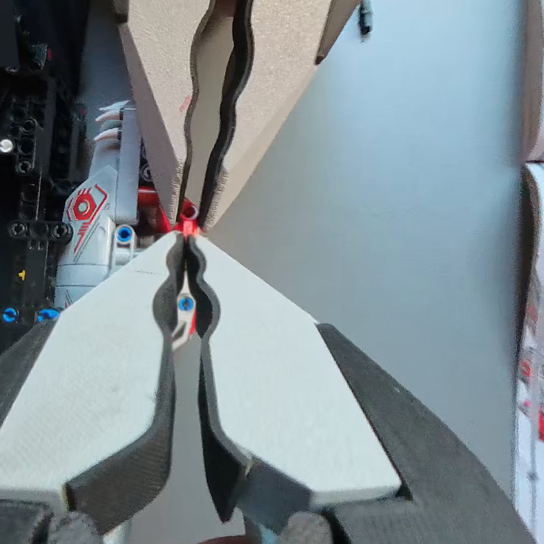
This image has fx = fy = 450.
Looking through the camera, the point at <408, 506> is about 6.7 cm away.
The distance of the point at <399, 164> from the point at <229, 337> is about 15.7 cm.
Of the point at <250, 87> and the point at <399, 164>, the camera is closer to the point at <250, 87>.
The z-distance from the camera to the point at <229, 337> is 9.3 cm.
The point at <530, 184> and the point at <250, 87> are 13.0 cm apart.
The estimated depth of the point at <527, 459> from the camera is 19.8 cm.
The point at <216, 277> appears at a camera distance of 11.0 cm.
